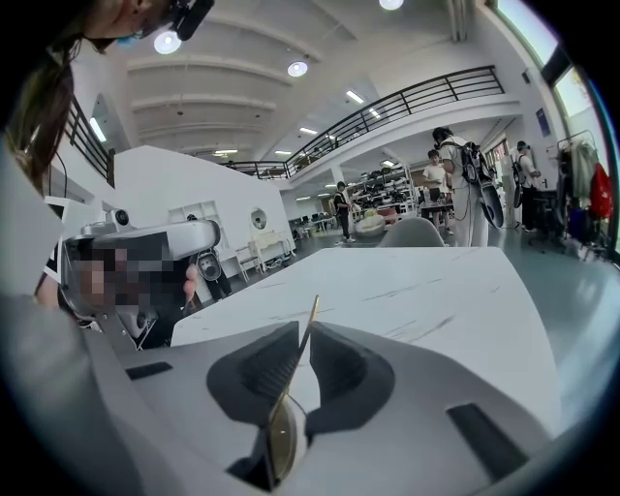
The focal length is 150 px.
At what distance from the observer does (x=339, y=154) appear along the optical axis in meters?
3.89

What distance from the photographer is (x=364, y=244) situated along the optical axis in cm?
328.8

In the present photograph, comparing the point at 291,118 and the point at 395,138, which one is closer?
the point at 395,138

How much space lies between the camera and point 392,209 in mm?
4253

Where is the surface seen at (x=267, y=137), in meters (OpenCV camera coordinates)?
(-1.802, -5.137, 5.618)

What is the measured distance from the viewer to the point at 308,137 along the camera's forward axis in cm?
621.9

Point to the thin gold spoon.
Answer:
[282,442]

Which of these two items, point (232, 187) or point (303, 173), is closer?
point (232, 187)

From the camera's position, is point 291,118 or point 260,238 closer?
point 260,238

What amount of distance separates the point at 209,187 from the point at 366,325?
11.988 feet

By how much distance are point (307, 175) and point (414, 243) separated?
5167 mm

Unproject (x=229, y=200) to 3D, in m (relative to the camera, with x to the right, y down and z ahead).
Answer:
(-1.789, -1.128, 3.030)

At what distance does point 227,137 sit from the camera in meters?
5.20

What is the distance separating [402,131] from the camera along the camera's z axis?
8.349ft

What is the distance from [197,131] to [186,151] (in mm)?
1188

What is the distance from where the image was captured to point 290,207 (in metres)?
6.45

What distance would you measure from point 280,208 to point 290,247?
1.20 meters

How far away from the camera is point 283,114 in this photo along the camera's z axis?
4560mm
